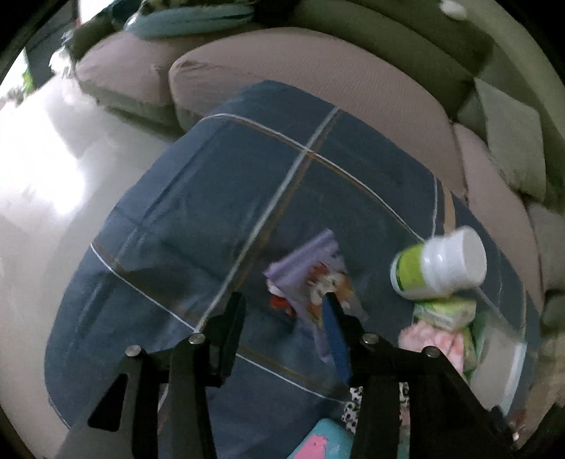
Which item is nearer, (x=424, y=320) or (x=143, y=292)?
(x=143, y=292)

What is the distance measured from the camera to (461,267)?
0.122 metres

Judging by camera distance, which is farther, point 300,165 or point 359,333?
point 300,165

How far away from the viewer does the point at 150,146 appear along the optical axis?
0.714 meters

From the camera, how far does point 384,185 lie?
0.232m

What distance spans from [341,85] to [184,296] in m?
0.421

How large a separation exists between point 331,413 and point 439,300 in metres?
0.152

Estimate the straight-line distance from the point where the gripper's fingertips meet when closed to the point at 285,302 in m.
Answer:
0.041

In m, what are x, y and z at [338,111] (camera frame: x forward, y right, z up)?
(0.275, 0.086, 0.198)

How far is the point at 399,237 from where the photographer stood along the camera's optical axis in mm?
215

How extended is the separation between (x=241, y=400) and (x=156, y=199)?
0.598ft

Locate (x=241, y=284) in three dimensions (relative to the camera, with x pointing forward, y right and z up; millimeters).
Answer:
(163, -31, -32)

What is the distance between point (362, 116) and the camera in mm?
298

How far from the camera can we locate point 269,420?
132mm

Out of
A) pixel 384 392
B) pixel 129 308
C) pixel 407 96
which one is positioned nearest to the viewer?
pixel 384 392

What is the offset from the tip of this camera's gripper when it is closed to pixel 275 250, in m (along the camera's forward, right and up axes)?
(0.044, -0.005, 0.028)

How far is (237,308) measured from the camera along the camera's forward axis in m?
0.098

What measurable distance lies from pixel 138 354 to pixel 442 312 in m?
0.236

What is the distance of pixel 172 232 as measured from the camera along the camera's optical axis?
15.8 cm

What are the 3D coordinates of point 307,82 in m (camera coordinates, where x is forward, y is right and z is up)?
(0.307, 0.046, 0.287)

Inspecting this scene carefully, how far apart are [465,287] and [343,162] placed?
0.179 m

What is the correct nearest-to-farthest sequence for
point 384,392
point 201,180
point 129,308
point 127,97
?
1. point 384,392
2. point 129,308
3. point 201,180
4. point 127,97

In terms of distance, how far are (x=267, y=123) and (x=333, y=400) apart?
11.41 inches

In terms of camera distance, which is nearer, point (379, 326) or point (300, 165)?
point (379, 326)

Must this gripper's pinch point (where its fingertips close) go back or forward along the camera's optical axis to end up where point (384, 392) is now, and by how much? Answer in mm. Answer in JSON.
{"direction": "back", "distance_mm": 82}

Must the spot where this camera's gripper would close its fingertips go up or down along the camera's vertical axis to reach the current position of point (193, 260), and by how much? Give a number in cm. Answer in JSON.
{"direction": "up", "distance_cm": 2.2}

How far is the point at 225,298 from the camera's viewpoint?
158 millimetres
